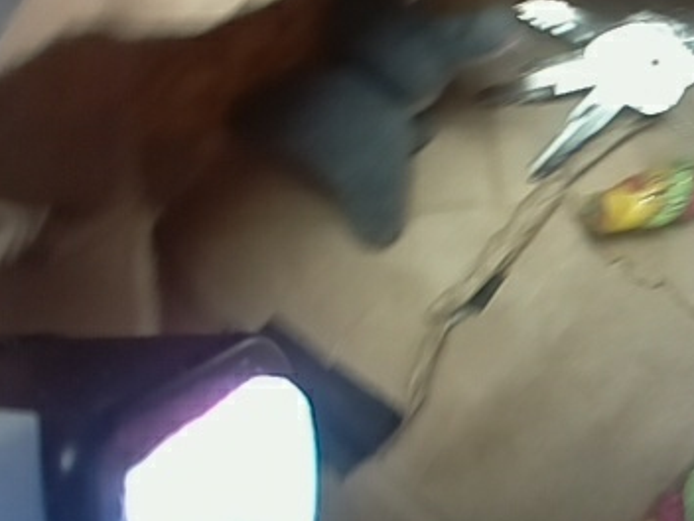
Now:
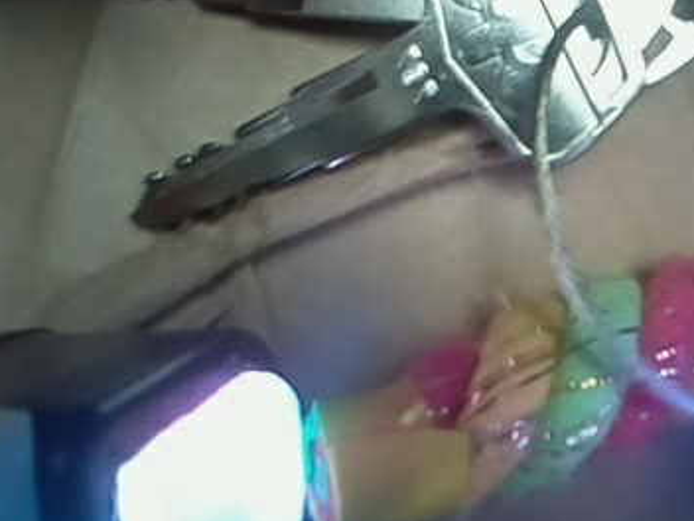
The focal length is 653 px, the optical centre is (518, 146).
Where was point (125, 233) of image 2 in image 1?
[526, 186]
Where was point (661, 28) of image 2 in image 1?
[688, 61]
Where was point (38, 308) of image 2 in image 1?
[507, 217]
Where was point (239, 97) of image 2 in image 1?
[548, 131]
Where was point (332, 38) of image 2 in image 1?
[571, 101]
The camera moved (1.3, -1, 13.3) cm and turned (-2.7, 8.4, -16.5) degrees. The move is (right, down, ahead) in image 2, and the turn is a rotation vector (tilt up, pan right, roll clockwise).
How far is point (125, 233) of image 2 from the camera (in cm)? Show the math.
Match in image 1: (526, 186)
Lens distortion: too large to triangulate
Depth by eye: about 6.7 cm
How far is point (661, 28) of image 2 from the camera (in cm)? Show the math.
Match in image 1: (688, 61)
Lens distortion: small
Corrected for the turn = (688, 61) rotated by (2.7, -8.4, 16.5) degrees = (612, 70)
Disparity in x = 612 - 661 = -49 px
Pixels from centre = 612 - 518 = 94 px
Depth = (focal length * move right - pixels from centre * move ahead) / disparity = (653 * 1.3 - 94 * 13.3) / (-49) = (848.9 - 1250.2) / (-49) = -401.3 / (-49) = 8.2 cm
